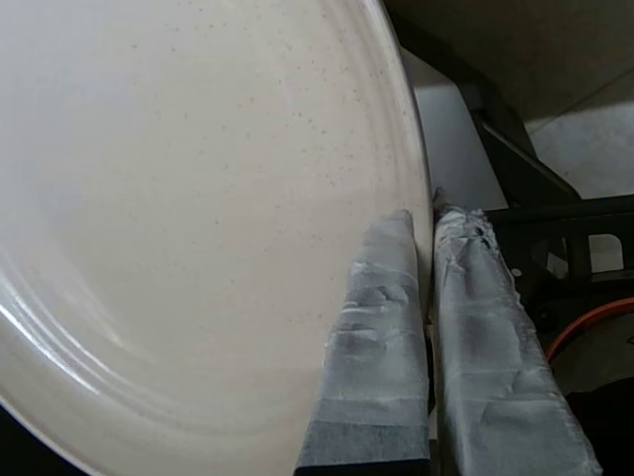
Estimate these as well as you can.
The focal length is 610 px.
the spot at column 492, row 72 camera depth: 66 centimetres
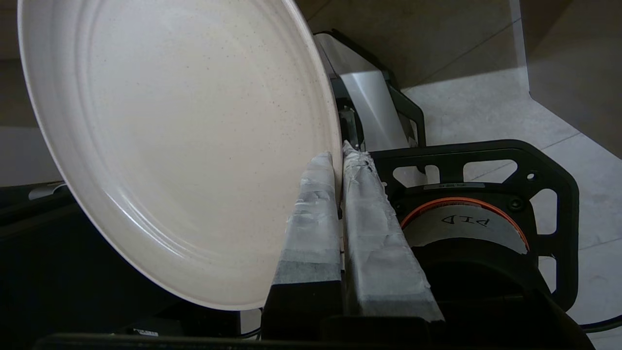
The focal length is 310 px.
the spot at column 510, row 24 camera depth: 76 centimetres
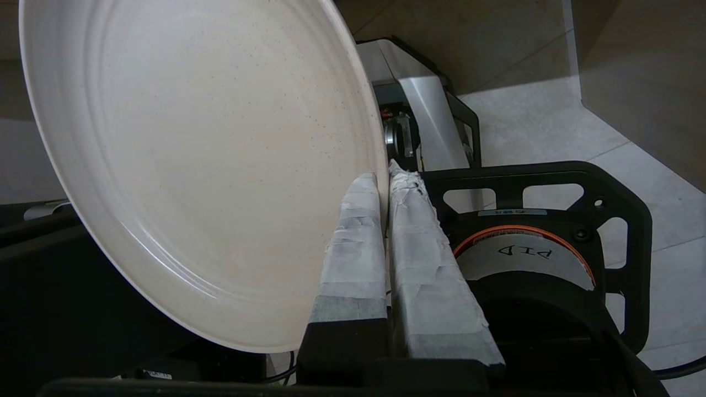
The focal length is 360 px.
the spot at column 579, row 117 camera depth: 95 centimetres
